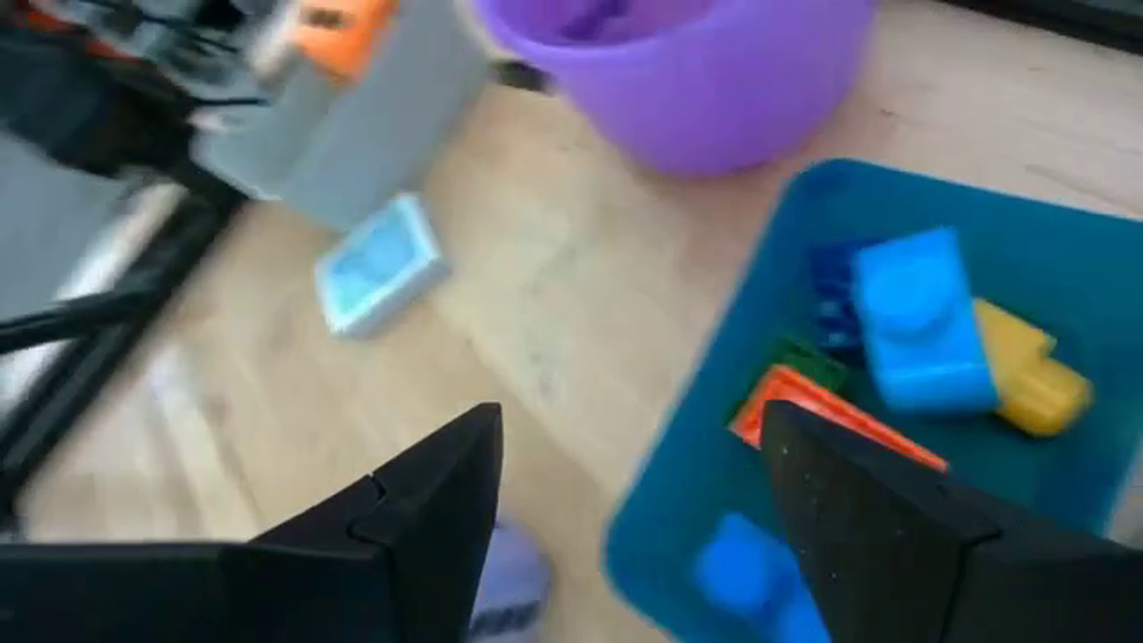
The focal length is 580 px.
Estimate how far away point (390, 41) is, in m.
0.36
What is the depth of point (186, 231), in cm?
50.9
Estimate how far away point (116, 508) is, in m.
0.47
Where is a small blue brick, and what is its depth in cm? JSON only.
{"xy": [911, 286], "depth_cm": 17.8}
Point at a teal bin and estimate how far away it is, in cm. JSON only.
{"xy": [1054, 258], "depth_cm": 19.6}
